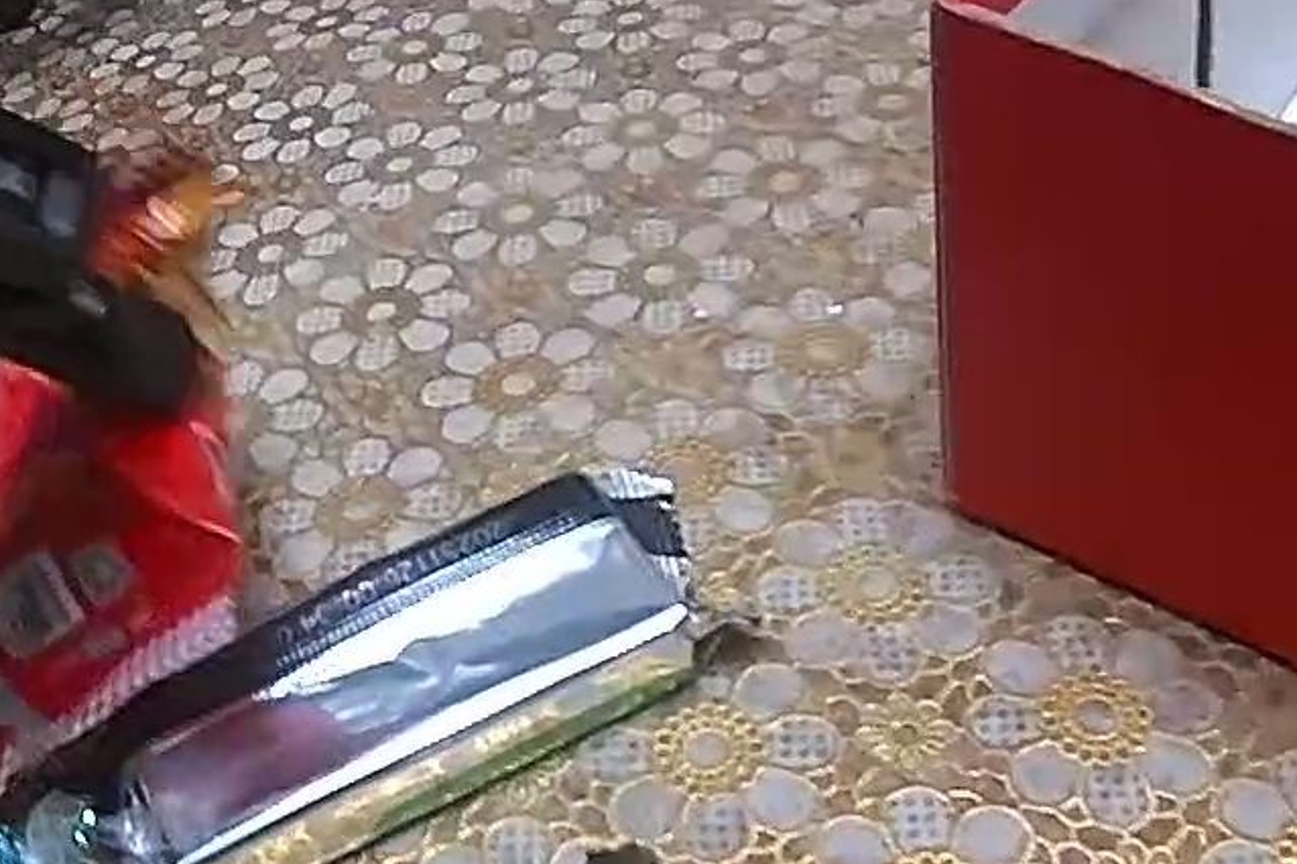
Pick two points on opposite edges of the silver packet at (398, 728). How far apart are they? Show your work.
Real size ≈ 4.4 cm
Opposite edges: (329, 588), (438, 807)
Apparent size = sqrt((438 - 329)^2 + (807 - 588)^2) = 245 px
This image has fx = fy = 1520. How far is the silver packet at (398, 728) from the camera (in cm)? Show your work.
Depth = focal length * real size / apparent size = 1520 * 4.4 / 245 = 27.3 cm
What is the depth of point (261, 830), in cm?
24.3
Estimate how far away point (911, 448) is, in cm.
29.4
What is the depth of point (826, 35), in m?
0.400
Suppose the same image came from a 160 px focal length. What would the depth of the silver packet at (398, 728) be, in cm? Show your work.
Depth = focal length * real size / apparent size = 160 * 4.4 / 245 = 2.9 cm
